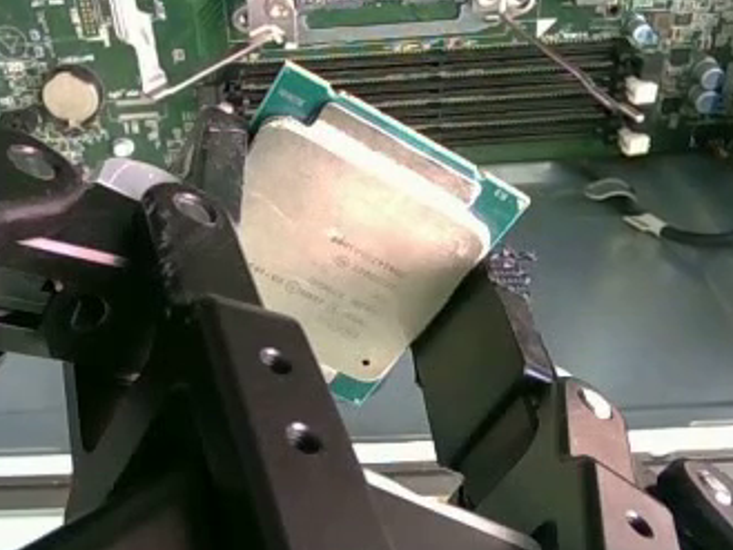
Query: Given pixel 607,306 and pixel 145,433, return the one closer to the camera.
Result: pixel 145,433
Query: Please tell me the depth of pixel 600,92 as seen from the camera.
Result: 322 mm
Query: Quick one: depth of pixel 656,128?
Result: 335 mm
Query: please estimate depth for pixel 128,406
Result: 102 mm
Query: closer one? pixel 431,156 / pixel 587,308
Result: pixel 431,156
